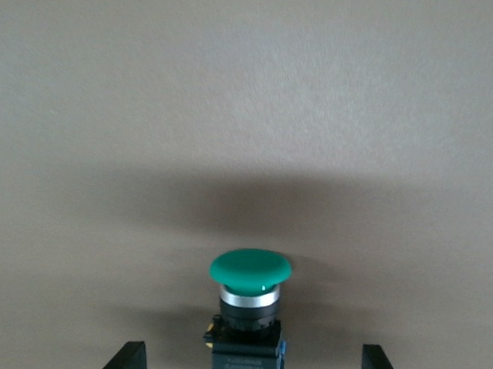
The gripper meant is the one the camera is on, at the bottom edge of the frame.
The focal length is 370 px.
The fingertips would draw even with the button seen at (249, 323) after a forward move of 1.1 cm.
